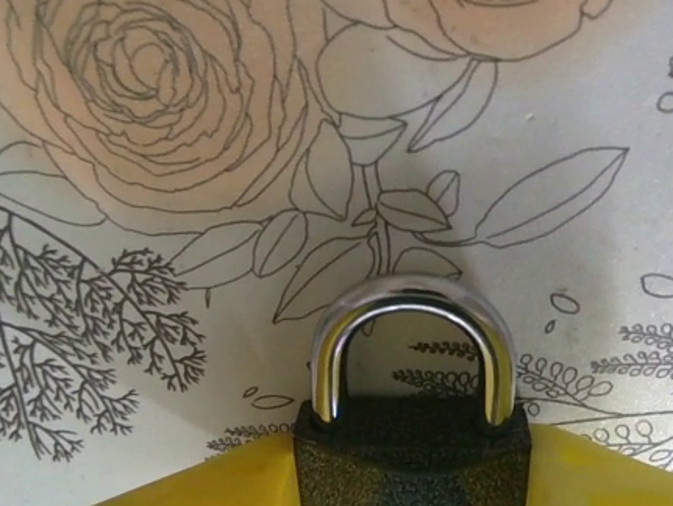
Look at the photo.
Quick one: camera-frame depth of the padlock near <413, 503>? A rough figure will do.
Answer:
0.08 m
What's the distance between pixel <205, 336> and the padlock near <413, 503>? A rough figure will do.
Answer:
0.04 m
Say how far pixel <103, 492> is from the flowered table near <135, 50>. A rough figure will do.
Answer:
0.07 m
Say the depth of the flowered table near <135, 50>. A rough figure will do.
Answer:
0.07 m
